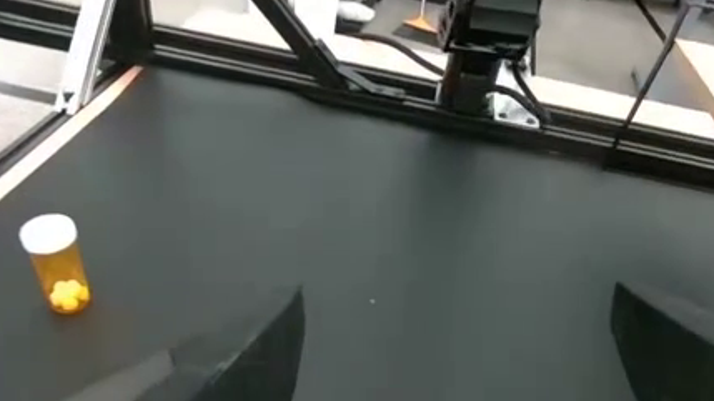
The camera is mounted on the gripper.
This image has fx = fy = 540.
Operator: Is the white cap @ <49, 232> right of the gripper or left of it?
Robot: I'm going with left.
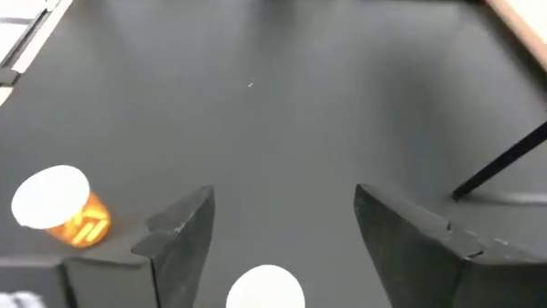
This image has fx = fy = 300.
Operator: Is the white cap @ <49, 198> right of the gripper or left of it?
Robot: I'm going with left.
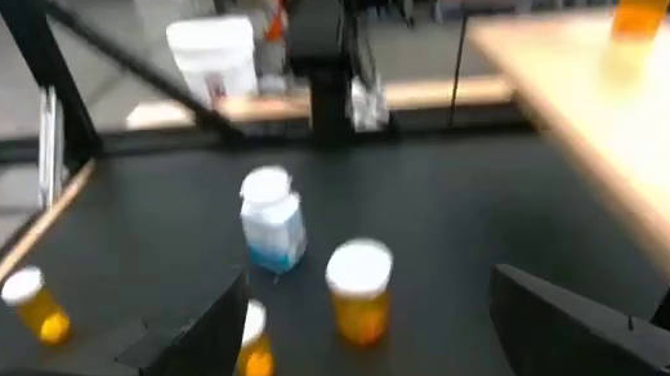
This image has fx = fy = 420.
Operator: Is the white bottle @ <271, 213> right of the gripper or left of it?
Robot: I'm going with left.
